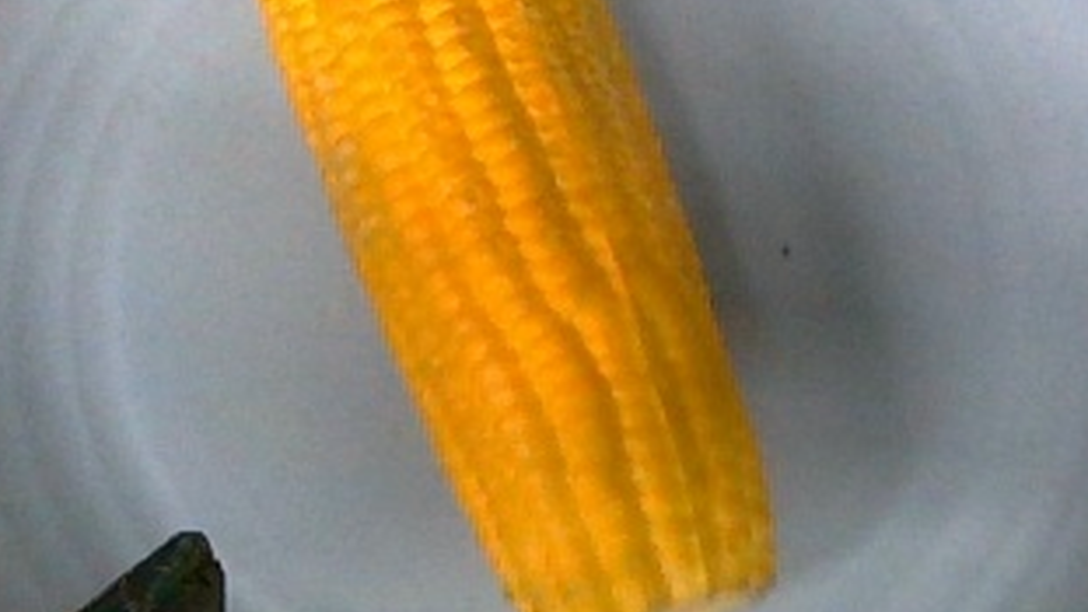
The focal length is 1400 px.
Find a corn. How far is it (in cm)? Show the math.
Location: (449, 54)
Opposite edges: (337, 222), (645, 106)
Apparent size = √((645 - 337)² + (222 - 106)²) = 329 px
Real size ≈ 4.7 cm
Depth = focal length · real size / apparent size = 1400 · 4.7 / 329 = 20.0 cm
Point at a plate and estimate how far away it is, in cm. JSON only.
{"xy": [939, 71], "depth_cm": 24.1}
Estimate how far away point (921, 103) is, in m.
0.240
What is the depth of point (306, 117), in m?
0.206
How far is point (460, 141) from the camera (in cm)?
19.0
